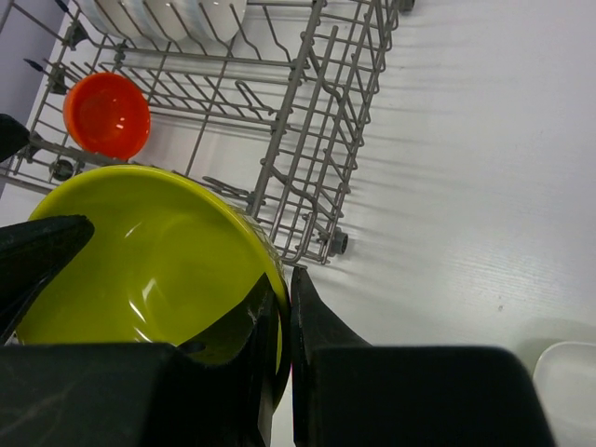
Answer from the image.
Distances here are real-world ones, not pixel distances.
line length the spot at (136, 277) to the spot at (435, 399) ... 17 centimeters
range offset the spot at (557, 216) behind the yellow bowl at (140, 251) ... 21 centimeters
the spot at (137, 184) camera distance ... 14 centimeters
